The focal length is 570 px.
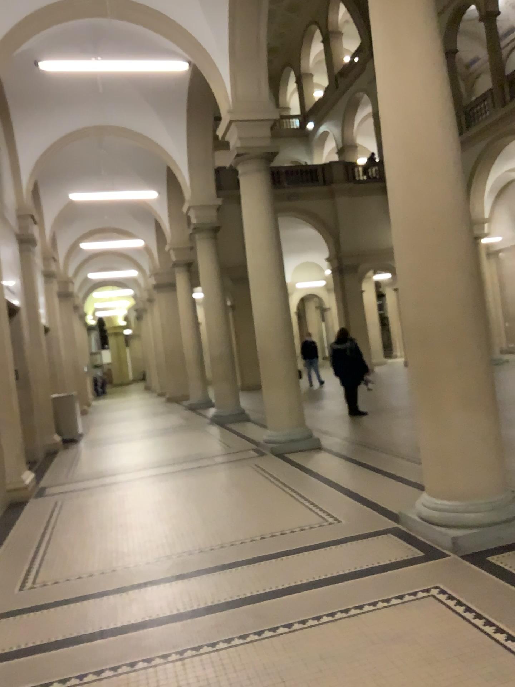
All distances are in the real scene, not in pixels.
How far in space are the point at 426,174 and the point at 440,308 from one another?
0.91 m

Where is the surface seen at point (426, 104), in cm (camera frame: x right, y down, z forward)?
(116, -157, 389)

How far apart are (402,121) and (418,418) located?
205cm

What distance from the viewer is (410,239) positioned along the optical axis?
3916mm

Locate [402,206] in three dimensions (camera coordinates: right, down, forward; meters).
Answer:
(1.01, -0.89, 3.95)

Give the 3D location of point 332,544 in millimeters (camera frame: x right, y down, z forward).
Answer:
(530, 1450, 3984)

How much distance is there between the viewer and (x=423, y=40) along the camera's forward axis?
395 cm

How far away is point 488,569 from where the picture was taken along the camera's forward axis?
3.30 m

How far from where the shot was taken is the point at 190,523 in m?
4.86

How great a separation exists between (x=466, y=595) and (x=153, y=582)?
192 centimetres

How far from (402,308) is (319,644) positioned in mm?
2162

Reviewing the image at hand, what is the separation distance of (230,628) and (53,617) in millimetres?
1123

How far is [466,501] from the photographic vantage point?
385 cm

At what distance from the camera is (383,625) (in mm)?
2832

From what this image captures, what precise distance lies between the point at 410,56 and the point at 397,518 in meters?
3.33

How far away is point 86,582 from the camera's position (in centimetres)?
383

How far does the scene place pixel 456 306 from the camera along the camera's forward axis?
3.88m

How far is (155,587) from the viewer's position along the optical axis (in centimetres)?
361
